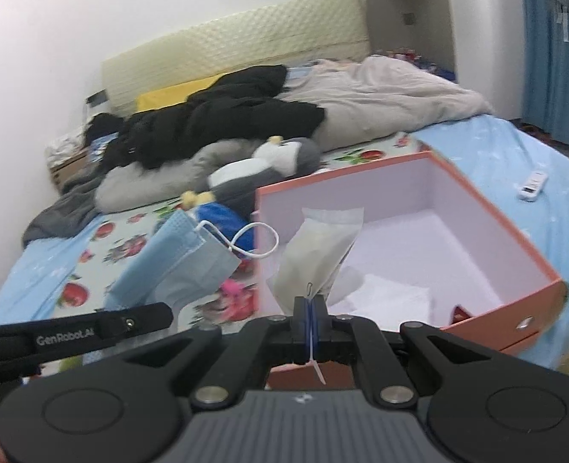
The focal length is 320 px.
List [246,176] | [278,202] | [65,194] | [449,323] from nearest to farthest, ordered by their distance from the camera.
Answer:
[449,323], [278,202], [246,176], [65,194]

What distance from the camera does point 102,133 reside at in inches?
68.98

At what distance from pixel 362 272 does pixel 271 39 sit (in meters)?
1.867

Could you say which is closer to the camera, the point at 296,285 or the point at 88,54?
the point at 296,285

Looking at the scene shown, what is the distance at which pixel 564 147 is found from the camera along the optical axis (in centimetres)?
156.2

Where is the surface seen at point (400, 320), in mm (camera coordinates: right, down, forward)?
(148, 116, 380)

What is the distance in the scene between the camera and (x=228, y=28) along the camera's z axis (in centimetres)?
173.2

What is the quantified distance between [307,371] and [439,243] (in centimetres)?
34.7

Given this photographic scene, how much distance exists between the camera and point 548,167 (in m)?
0.568

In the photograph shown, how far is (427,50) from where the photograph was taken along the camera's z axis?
5.983ft

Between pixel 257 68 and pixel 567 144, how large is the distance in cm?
221.7

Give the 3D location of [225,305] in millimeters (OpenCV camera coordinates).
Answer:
(-96, 118, 494)

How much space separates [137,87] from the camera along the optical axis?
1821 millimetres

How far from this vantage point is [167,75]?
181.5cm

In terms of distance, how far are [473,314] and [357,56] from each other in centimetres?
203.9

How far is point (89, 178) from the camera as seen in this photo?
108.8 cm

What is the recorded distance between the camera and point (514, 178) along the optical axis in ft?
1.856

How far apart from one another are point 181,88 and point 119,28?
710 millimetres

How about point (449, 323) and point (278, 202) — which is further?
point (278, 202)

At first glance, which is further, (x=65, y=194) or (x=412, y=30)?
(x=412, y=30)

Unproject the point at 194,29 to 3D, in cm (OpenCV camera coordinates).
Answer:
(-60.9, -130.4, 170.2)

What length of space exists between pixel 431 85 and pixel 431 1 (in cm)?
115.8

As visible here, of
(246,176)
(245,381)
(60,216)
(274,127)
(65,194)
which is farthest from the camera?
(65,194)
